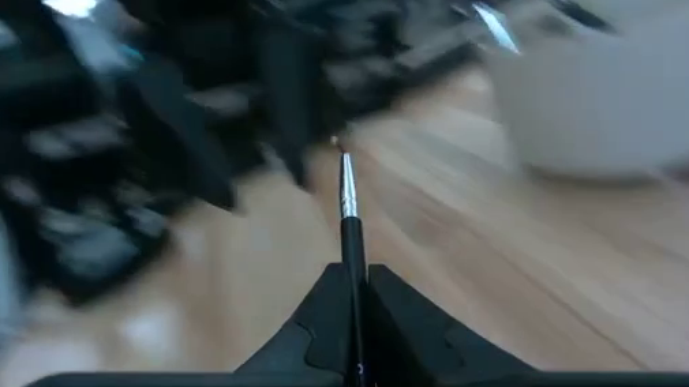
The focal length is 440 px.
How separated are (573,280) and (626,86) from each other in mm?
95

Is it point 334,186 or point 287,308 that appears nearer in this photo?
point 287,308

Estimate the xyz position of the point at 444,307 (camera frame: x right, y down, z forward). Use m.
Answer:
(0.050, 0.058, 0.226)

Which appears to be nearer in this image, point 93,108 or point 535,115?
point 93,108

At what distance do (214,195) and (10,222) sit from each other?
0.469m

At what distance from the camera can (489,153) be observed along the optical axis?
1.137ft

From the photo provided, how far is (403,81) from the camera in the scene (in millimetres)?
570

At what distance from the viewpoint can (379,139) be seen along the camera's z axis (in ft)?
1.518

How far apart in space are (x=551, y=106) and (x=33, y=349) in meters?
0.434

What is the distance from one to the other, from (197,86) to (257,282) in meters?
0.164

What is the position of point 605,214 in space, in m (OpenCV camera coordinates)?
(0.137, 0.011, 0.240)

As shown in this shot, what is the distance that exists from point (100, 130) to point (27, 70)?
0.037m

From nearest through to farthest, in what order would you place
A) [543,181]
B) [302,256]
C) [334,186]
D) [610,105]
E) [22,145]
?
[22,145] → [610,105] → [543,181] → [302,256] → [334,186]

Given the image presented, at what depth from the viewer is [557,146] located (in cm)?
25.1

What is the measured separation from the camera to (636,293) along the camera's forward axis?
0.191 m

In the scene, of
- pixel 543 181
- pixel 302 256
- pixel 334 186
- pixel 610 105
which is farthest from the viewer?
pixel 334 186

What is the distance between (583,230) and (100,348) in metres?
0.335

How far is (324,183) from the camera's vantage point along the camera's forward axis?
0.422 metres

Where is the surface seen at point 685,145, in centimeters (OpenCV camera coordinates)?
(16.8, -2.4, 22.8)

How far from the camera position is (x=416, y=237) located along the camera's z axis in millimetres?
287

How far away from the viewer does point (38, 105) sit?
0.180m

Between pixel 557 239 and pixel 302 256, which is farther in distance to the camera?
pixel 302 256

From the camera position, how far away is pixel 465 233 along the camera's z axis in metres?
0.272
